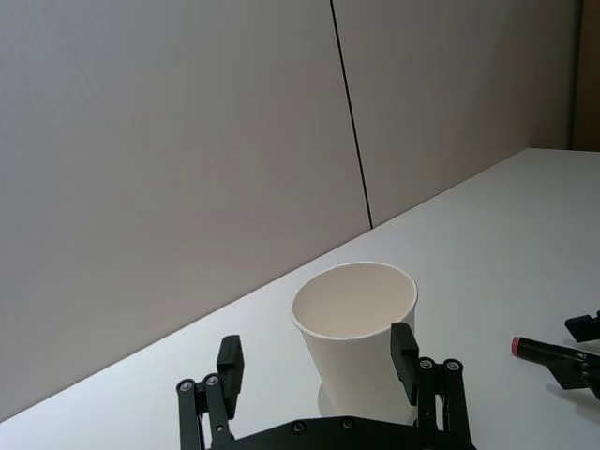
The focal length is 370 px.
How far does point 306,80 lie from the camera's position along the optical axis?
47.5 centimetres

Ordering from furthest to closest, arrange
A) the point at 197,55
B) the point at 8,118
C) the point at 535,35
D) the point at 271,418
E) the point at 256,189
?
1. the point at 535,35
2. the point at 256,189
3. the point at 197,55
4. the point at 8,118
5. the point at 271,418

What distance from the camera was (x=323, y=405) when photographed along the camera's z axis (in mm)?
310

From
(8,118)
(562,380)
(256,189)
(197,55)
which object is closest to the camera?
(562,380)

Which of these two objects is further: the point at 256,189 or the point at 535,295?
the point at 256,189

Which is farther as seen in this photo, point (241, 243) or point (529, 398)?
point (241, 243)

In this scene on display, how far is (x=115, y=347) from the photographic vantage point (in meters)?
0.430

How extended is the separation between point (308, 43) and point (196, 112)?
0.171 meters

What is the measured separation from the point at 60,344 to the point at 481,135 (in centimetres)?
71.4

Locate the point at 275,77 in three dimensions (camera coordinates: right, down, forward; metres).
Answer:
(-0.033, -0.175, 0.454)

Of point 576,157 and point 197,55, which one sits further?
point 576,157

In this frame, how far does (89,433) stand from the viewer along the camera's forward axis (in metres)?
0.338

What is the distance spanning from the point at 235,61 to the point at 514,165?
55.7cm

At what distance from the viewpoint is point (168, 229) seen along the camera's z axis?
1.420 ft

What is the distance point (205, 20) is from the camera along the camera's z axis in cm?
40.0

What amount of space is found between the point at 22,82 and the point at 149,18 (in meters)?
0.133

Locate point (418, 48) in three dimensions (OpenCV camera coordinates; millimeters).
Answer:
(176, -258, 553)

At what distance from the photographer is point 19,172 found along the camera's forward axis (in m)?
0.350

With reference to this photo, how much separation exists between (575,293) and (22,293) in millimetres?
558

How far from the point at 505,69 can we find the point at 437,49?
7.20 inches

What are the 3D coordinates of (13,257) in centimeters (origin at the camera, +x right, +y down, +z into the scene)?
(-28.6, 3.7, 36.3)

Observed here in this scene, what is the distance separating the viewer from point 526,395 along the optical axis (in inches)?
10.99

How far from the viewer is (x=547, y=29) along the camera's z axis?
695mm
